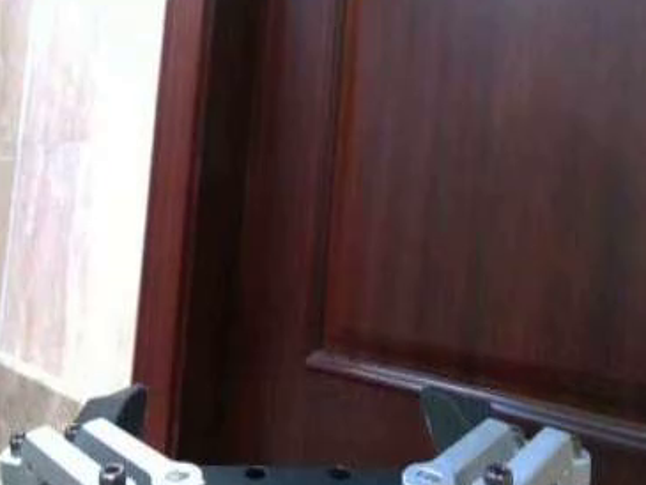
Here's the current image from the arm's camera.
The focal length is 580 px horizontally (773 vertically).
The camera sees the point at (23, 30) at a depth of 39.0 inches.
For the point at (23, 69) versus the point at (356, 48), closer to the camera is the point at (356, 48).
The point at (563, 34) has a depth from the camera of 24.1 inches.
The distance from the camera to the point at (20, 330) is 36.4 inches.
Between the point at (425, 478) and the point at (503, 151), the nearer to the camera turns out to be the point at (425, 478).
